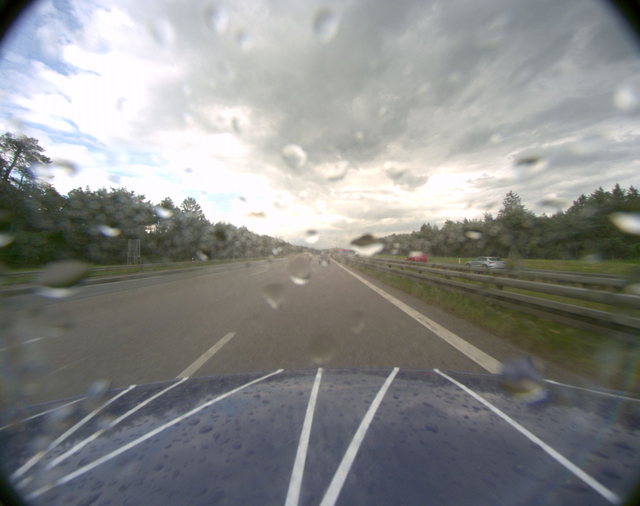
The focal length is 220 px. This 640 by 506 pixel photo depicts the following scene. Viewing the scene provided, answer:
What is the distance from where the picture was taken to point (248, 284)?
1286 centimetres

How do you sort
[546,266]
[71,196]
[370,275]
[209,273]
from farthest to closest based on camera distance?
1. [71,196]
2. [546,266]
3. [209,273]
4. [370,275]

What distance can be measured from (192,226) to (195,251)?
636cm

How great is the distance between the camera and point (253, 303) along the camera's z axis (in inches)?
301

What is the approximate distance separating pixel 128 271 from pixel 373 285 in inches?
1047

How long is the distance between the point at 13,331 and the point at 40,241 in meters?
30.7

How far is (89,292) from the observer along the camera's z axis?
11.0m

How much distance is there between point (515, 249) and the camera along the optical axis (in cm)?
5772

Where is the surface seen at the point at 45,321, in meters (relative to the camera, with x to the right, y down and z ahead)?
(-7.51, 1.80, 6.12)

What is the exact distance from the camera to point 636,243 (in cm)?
3451

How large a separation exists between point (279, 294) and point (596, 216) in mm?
60716

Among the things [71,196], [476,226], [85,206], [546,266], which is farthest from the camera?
[476,226]

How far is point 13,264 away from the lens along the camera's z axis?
27.1m

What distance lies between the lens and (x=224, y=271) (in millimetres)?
22814

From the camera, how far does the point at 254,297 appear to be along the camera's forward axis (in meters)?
8.78

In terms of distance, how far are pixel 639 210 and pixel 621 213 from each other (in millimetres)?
4064

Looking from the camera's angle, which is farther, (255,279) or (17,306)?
(255,279)

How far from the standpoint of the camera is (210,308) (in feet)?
23.4

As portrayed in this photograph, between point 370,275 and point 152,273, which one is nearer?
point 370,275

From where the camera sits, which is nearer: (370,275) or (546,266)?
(370,275)

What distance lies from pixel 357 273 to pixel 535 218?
68344 mm

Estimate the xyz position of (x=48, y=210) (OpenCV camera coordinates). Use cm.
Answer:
(-4148, -687, 3419)

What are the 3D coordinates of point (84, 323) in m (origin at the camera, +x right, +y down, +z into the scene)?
(-6.18, 1.76, 5.86)
